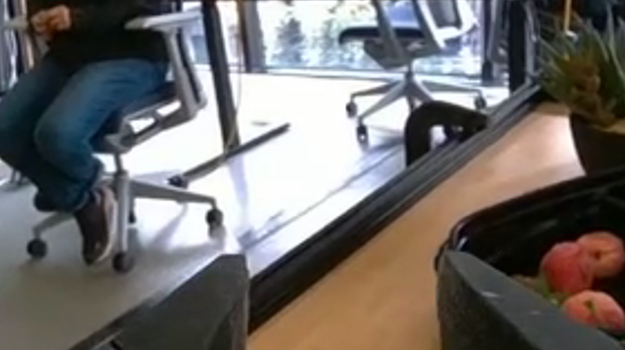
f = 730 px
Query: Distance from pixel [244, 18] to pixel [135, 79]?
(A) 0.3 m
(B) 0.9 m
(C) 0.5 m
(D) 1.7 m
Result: (D) 1.7 m
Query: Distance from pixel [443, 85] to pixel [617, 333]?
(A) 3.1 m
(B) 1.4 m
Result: (A) 3.1 m
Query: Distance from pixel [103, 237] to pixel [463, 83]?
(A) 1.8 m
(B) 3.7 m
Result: (A) 1.8 m
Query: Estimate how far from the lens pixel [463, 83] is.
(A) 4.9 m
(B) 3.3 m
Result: (B) 3.3 m
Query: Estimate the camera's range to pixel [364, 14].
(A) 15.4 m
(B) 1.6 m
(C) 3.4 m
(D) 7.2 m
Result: (C) 3.4 m
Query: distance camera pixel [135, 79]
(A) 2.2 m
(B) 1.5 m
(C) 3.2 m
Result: (A) 2.2 m
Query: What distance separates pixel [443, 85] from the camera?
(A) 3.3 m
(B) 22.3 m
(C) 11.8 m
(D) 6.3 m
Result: (A) 3.3 m
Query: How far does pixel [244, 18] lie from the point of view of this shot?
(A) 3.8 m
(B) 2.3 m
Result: (A) 3.8 m
